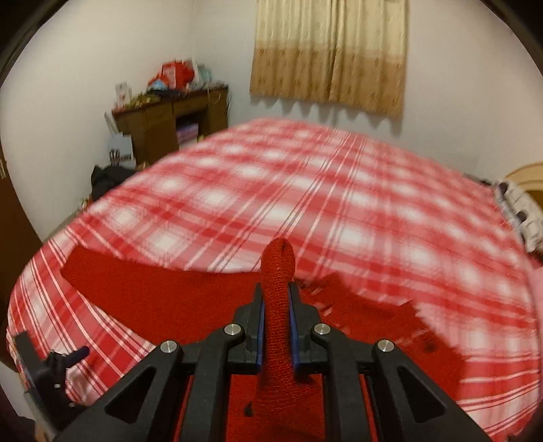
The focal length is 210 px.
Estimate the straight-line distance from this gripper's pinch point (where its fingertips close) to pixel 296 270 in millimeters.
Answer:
218

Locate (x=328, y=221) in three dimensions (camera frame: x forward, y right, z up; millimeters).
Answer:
(443, 118, 26)

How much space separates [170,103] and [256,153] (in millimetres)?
1321

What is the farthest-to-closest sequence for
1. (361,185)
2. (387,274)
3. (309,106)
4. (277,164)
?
(309,106), (277,164), (361,185), (387,274)

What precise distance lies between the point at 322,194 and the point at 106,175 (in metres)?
1.796

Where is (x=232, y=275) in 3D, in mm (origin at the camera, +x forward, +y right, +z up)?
(331, -68, -68)

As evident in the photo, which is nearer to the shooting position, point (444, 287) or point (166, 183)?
point (444, 287)

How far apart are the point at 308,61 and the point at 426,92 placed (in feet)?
3.647

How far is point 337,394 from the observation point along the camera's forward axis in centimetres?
4.1

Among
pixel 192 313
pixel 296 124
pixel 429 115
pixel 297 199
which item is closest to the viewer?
pixel 192 313

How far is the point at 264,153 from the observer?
72.2cm

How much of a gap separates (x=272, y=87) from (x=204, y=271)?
2.051m

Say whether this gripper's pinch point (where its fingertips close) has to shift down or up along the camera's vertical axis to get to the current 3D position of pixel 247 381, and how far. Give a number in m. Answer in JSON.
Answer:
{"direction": "down", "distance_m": 0.144}

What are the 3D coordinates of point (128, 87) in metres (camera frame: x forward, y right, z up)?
(1.158, -1.301, 1.302)

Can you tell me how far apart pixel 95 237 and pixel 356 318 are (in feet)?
1.885

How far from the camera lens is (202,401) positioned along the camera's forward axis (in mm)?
38

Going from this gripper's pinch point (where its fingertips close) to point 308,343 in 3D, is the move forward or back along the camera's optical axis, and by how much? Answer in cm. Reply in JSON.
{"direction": "back", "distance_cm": 6.3}

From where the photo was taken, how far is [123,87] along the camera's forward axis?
3.689ft

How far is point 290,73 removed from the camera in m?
1.546

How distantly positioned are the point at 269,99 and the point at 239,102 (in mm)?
382

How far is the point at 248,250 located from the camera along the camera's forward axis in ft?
1.237

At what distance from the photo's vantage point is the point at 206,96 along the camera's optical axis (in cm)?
169.5

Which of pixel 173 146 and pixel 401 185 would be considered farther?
pixel 173 146

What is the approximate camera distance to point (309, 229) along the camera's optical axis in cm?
41.9

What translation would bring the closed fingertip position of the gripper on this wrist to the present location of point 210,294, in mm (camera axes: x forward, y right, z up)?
(173, -99, -57)

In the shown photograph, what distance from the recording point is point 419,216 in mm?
473

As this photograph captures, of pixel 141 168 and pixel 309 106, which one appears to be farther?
pixel 309 106
